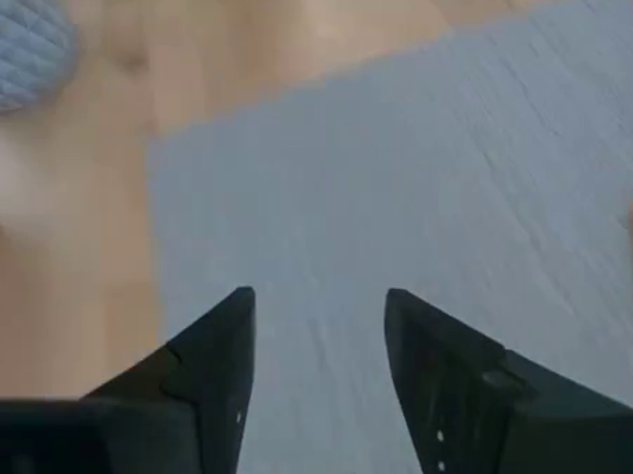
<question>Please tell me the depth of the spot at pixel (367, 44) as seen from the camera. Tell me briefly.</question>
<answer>35.4 cm, roughly.</answer>
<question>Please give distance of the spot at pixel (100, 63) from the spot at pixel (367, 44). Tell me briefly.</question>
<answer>About 23.9 cm.</answer>
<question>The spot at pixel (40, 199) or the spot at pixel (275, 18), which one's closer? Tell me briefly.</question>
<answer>The spot at pixel (40, 199).</answer>
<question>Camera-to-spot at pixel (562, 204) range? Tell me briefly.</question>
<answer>Roughly 26.7 cm.</answer>
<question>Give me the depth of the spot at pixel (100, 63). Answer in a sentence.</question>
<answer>It's about 40.0 cm away.</answer>
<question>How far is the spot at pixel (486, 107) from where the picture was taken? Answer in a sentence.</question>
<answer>The spot at pixel (486, 107) sits about 30.7 cm away.</answer>
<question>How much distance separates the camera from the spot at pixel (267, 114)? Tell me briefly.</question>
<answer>Around 33.7 cm.</answer>
